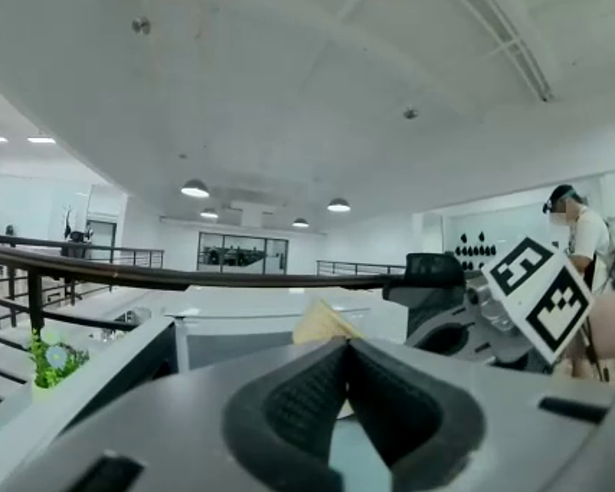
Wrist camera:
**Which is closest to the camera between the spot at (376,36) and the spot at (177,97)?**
The spot at (376,36)

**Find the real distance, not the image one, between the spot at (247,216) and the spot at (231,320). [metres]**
Approx. 6.09 m

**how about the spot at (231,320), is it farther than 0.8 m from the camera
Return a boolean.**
False

